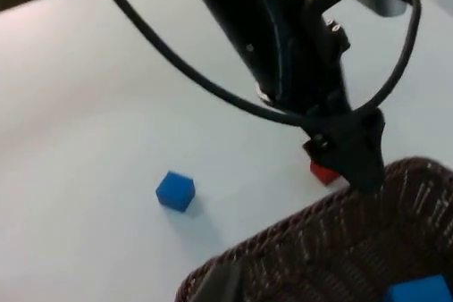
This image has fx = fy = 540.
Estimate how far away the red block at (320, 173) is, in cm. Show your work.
True size ≈ 3.1 cm
Opposite edges: (310, 169), (335, 180)
Size in pixels = √((335 - 310)² + (180 - 169)²) = 27 px
Distance = focal length × true size / size in pixels = 540 × 3.1 / 27 = 62.0 cm
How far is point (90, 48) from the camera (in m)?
0.726
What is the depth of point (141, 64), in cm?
71.2
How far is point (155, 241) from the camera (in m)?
0.561
